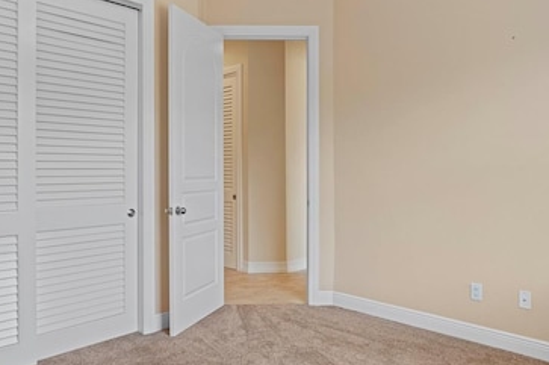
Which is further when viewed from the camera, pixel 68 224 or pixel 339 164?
pixel 339 164

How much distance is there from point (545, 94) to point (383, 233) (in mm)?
1491

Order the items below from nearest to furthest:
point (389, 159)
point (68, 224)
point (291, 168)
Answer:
1. point (68, 224)
2. point (389, 159)
3. point (291, 168)

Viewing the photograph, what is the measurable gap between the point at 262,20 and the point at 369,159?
1419mm

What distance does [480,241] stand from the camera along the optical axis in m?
3.28

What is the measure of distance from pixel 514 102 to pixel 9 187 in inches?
118

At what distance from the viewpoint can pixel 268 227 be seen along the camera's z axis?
5.44m

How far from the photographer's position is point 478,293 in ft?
10.8

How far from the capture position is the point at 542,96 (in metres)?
2.94

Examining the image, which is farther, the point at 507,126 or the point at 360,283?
the point at 360,283

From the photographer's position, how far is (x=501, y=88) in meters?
3.12

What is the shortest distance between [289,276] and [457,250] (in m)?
2.21

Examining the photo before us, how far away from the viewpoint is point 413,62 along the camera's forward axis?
3588 mm

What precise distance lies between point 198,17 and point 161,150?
110 centimetres

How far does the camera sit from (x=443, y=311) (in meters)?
3.48

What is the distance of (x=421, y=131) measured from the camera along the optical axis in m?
3.56

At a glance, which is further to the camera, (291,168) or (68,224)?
(291,168)

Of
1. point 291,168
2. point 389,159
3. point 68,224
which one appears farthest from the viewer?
point 291,168

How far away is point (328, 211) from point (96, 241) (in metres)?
1.86

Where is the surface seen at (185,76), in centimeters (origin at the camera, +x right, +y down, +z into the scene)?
(-63, -74, 349)

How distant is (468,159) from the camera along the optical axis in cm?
332

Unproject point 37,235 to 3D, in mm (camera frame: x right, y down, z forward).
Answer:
(-1385, 306, 2927)

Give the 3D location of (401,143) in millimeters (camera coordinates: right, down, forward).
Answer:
(934, -292, 3678)
